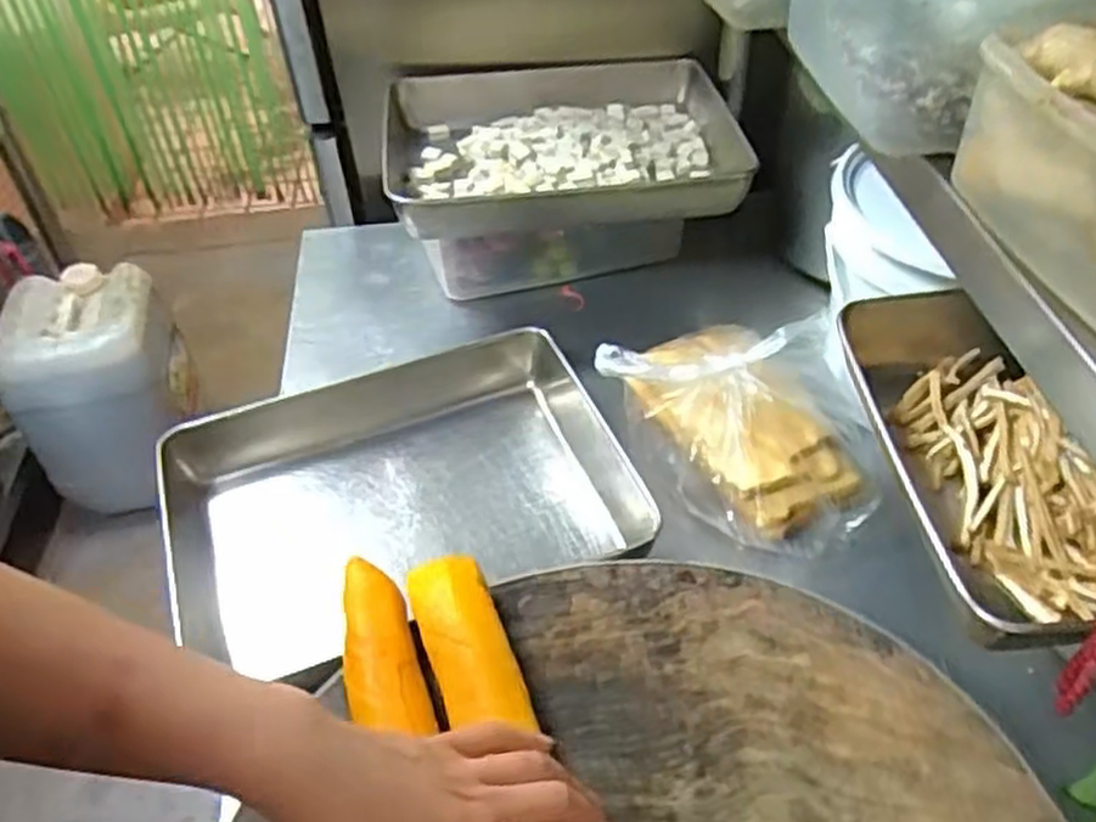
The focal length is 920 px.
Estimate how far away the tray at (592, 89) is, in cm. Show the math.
Opposite edges: (382, 169), (750, 143)
Actual span ~ 38.1 cm
Span in pixels = sqrt((750 - 382)**2 + (169 - 143)**2) = 369 px
Depth = focal length * actual span / span in pixels = 920 * 38.1 / 369 = 95.0 cm
